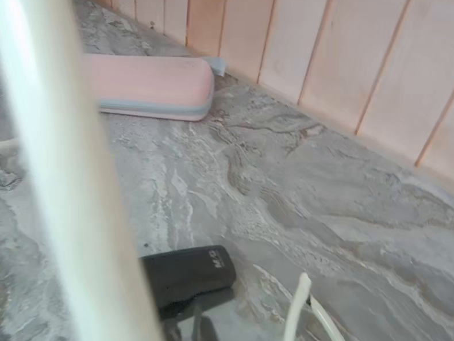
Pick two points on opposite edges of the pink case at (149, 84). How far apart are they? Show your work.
True size ≈ 6.9 cm
Edge pixels: (148, 116), (150, 56)
Size in the image = √((150 - 148)² + (116 - 56)²) = 60 px
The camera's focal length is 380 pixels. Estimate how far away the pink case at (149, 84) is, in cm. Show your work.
Distance = focal length × true size / size in the image = 380 × 6.9 / 60 = 43.7 cm
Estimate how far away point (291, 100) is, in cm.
50.9
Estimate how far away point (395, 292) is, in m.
0.291
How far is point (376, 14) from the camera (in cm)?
39.6
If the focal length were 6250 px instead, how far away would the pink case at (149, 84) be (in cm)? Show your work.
Distance = focal length × true size / size in the image = 6250 × 6.9 / 60 = 718.8 cm
